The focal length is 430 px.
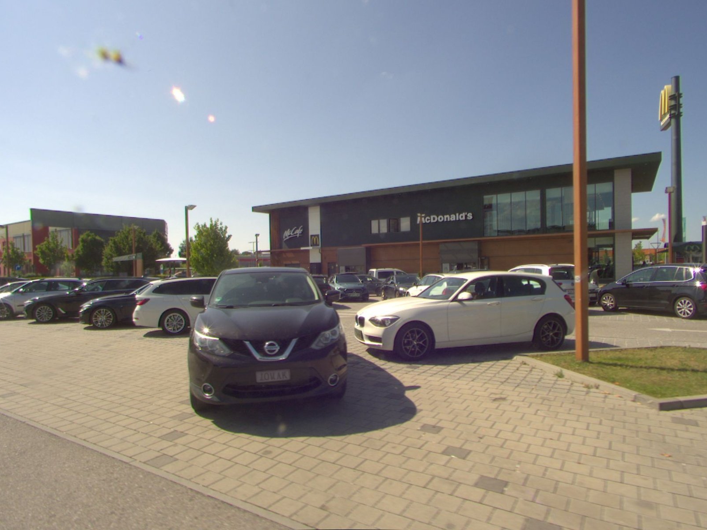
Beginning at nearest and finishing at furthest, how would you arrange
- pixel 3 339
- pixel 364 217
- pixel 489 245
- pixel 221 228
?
pixel 3 339 → pixel 221 228 → pixel 489 245 → pixel 364 217

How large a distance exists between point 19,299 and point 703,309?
897 inches

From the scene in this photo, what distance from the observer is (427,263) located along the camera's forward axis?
43131 millimetres

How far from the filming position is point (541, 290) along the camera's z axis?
817 centimetres

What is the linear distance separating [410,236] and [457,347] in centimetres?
3690

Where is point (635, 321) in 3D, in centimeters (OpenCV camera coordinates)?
(816, 158, 1266)

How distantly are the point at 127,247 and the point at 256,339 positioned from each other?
142 feet

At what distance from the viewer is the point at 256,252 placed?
50.5 metres

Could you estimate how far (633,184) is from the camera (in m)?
41.0

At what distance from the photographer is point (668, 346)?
8.53m

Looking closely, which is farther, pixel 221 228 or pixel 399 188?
pixel 399 188

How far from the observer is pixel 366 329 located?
300 inches

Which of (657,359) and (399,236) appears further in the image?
(399,236)

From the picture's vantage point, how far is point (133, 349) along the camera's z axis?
897 cm

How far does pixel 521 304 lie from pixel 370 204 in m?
39.3

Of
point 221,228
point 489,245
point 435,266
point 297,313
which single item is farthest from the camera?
point 435,266

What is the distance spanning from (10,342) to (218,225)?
20.3 m

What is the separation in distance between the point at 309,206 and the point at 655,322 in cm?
4049

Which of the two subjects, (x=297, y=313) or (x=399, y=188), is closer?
(x=297, y=313)

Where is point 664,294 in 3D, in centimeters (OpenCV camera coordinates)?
(929, 84, 1311)

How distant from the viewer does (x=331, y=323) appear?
482 centimetres

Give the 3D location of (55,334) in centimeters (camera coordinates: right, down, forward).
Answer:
(-796, 179, 1144)

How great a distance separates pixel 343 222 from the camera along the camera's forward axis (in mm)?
48342
